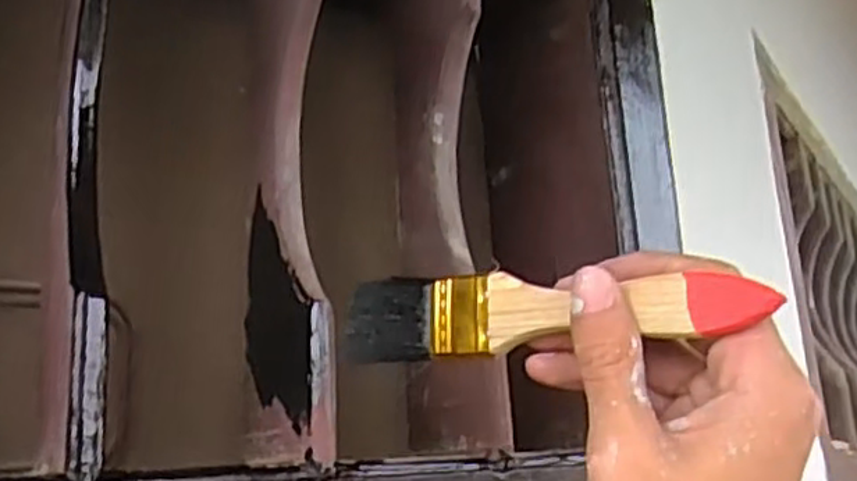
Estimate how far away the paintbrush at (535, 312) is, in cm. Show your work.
Opposite edges: (348, 323), (786, 298)
Actual size across the line of sight: about 15.8 cm
Size in pixels = sqrt((786 - 348)^2 + (323 - 298)^2) = 439 px
Focal length: about 900 px
Distance = focal length * actual size / size in pixels = 900 * 15.8 / 439 = 32.4 cm
